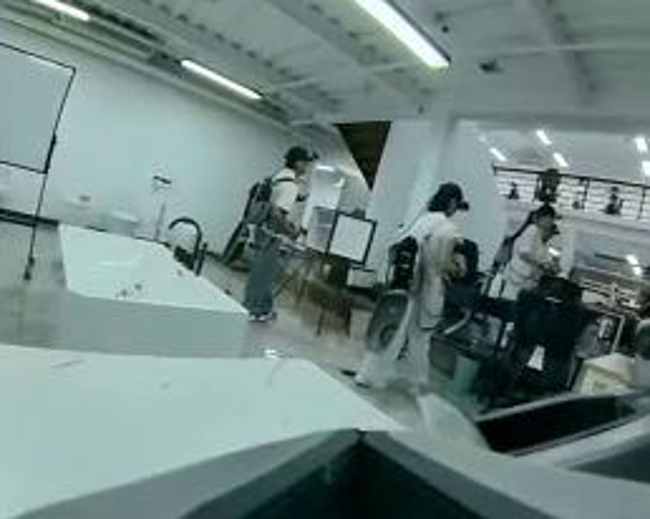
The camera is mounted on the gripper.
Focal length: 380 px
In this picture, how far from the camera is the spot at (497, 308)? A rough figure will do.
Answer:
3.0m.
What depth does the camera see the spot at (336, 235) at? A rough figure will do.
Answer:
3.8m.
Say how far the spot at (49, 376) is from the spot at (497, 308). A rough figure will do.
Answer:
3.1m.
What is the distance between the camera and the spot at (492, 117)? A rough figure will do.
Answer:
3.5m.
Measure the straight-line distance from the spot at (316, 61) to the spot at (336, 235). A rough figure will do.
Answer:
2.3m.
Which one is more distant from the lens: the spot at (316, 61) or the spot at (49, 376)?
Answer:
The spot at (316, 61).
